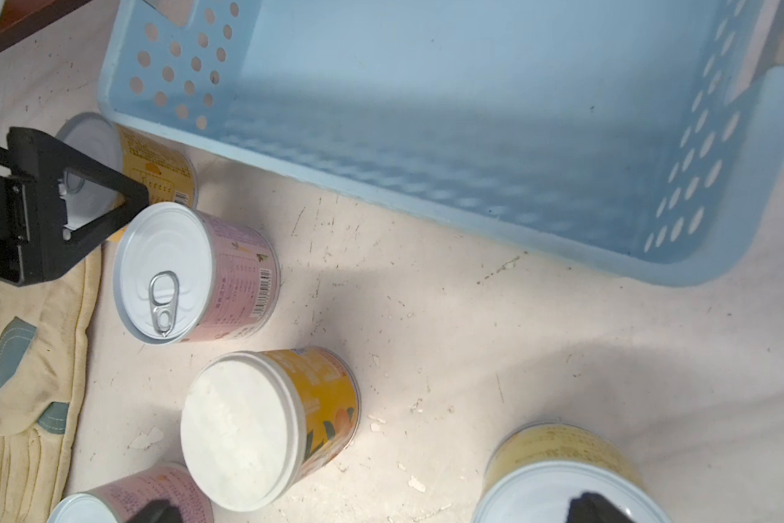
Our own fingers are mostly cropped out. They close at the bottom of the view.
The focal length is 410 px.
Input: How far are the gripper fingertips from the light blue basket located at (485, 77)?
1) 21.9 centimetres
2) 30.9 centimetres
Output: 1
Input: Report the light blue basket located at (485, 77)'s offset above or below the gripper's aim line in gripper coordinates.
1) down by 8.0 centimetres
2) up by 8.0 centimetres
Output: 2
